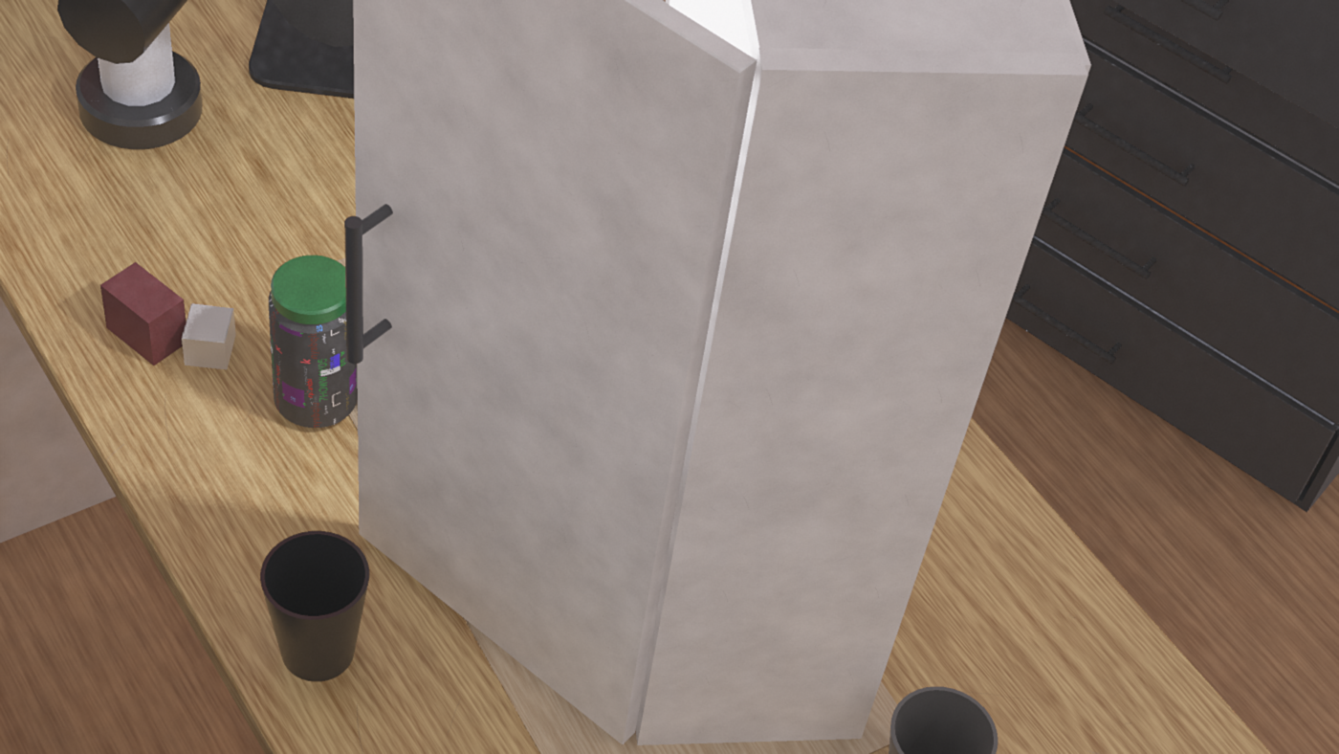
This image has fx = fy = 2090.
[INFO] the jar near x=311, y=343 range from camera (meters): 1.57
[INFO] pixel x=302, y=74 camera range (meters): 1.91
[INFO] Euclidean distance pixel x=1128, y=600 to the block near x=208, y=336 (meters): 0.75
[INFO] range the cup near x=316, y=589 to pixel x=395, y=390 (meters): 0.18
[INFO] the block near x=208, y=336 depth (meters): 1.66
[INFO] pixel x=312, y=276 to the jar near x=311, y=343 dist (meters): 0.05
